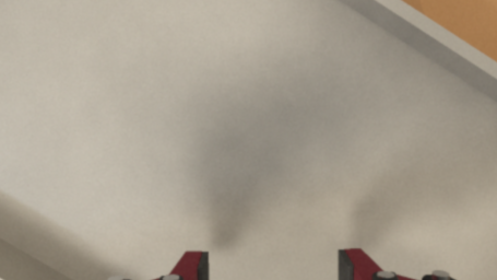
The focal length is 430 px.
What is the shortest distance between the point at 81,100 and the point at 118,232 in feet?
0.171

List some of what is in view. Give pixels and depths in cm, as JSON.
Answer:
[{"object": "tray", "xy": [231, 141], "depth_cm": 16.0}]

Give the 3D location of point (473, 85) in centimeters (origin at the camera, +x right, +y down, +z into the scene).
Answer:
(8.1, -2.0, 15.4)

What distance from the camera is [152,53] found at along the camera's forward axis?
0.520 ft

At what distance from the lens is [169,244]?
165 millimetres

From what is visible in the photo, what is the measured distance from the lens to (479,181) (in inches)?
6.25

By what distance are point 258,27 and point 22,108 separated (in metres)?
0.093

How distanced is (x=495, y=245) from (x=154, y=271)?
132 millimetres

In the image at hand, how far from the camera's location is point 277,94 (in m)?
0.158

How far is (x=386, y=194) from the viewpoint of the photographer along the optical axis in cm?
16.0

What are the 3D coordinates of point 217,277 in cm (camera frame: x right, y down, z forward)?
(-1.2, 5.4, 16.5)

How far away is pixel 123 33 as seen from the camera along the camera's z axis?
0.519 feet

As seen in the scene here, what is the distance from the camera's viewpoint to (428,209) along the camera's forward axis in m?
0.160

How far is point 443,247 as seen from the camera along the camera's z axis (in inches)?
6.35
